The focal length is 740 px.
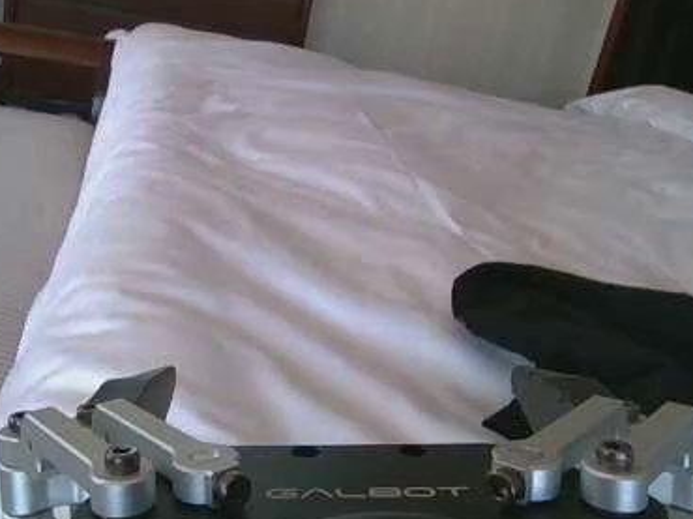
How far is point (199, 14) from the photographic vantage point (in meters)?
2.767

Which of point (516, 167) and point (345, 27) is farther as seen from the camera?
point (345, 27)

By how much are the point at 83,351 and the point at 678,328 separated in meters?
0.364

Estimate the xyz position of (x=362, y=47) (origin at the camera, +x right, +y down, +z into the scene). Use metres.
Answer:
(0.076, -0.998, 3.434)

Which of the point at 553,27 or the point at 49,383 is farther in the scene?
the point at 553,27

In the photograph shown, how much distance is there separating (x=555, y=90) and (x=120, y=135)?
3.277 metres

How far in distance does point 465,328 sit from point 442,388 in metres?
0.066

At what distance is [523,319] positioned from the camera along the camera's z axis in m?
0.424

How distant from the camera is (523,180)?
87.6 centimetres

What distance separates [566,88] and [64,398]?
3.729 meters

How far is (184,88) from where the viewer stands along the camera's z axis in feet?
3.230

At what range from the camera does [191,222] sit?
551 millimetres

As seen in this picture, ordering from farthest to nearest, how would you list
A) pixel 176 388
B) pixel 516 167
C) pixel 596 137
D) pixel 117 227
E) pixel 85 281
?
pixel 596 137 > pixel 516 167 > pixel 117 227 > pixel 85 281 > pixel 176 388

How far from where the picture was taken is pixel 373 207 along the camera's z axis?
67.8 centimetres

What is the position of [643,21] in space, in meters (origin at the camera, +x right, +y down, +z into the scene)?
(1.413, -1.135, 3.517)

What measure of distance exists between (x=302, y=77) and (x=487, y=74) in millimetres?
2624

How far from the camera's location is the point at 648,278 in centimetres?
65.5

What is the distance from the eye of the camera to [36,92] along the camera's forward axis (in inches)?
107.04

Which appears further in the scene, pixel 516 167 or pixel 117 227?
pixel 516 167

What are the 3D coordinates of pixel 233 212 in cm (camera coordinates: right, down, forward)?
(-9.2, -3.8, 59.3)

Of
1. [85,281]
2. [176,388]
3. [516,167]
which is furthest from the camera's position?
[516,167]

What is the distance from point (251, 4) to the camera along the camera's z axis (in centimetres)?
279.3

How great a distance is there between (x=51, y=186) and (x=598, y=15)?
3268 millimetres
